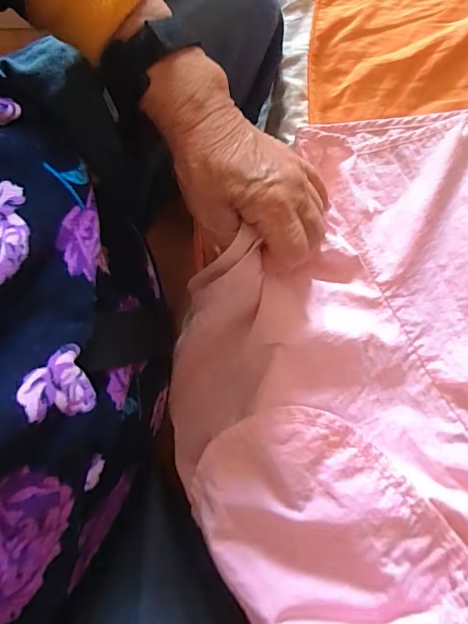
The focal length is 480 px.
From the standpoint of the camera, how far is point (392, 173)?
0.402 meters

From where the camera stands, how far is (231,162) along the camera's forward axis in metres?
0.268

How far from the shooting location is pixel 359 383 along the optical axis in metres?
0.372

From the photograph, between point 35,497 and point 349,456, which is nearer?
point 35,497

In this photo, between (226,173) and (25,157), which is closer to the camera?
(25,157)

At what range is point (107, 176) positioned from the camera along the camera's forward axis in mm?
389

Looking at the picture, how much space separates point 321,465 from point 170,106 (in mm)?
241

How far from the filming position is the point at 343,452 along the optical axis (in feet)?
1.116

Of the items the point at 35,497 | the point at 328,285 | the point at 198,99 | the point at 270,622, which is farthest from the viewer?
the point at 328,285

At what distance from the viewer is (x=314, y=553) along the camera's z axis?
13.47 inches

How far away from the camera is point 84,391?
24.2cm

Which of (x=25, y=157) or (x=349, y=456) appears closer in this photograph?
(x=25, y=157)

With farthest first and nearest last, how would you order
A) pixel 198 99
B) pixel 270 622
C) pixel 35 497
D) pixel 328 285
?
pixel 328 285, pixel 270 622, pixel 198 99, pixel 35 497

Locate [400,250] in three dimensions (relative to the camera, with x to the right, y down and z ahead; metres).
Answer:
(0.135, -0.056, 0.386)

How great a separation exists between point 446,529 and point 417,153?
0.275 meters

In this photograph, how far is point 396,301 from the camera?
389 mm

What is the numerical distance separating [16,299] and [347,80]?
0.335m

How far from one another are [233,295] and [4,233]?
150mm

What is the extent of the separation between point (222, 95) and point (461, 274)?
0.823 ft

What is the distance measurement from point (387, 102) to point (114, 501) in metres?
0.373

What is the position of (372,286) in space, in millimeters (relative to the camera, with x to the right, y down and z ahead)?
(110, -27, 383)

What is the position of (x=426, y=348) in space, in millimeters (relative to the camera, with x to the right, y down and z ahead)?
(150, 19, 392)

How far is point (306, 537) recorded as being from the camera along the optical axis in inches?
13.40
